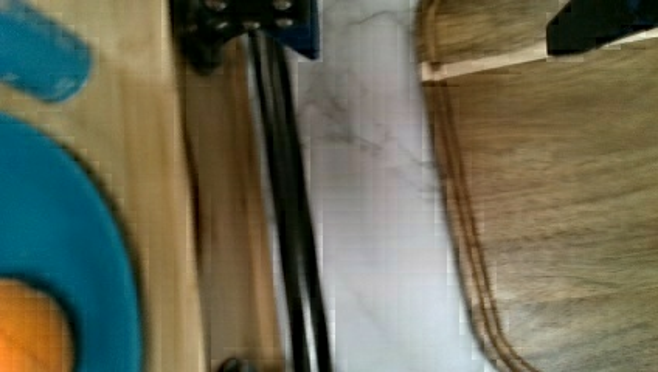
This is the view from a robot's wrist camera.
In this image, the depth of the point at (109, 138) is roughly 9.3 inches.
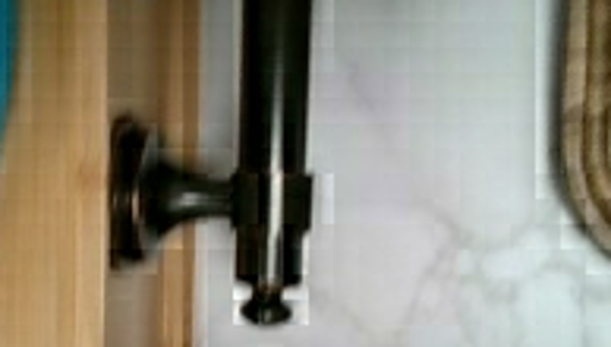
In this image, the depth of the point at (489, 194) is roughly 14.6 inches.
